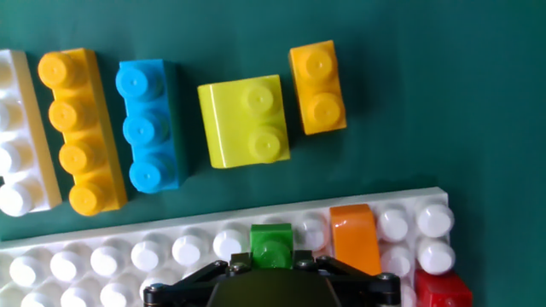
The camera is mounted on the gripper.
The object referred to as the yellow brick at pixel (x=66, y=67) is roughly 12.2 cm long.
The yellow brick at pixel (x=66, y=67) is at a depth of 27.4 cm.
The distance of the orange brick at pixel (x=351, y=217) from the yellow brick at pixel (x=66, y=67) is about 23.4 cm.
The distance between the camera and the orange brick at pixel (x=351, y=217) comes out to 29.5 cm.
